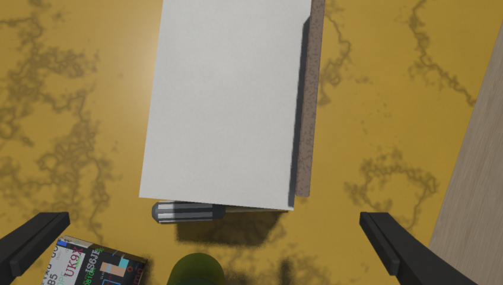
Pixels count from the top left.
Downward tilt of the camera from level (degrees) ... 82 deg
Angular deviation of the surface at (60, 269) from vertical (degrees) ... 90 deg
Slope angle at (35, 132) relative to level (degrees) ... 0 deg
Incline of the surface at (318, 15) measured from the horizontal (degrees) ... 14 deg
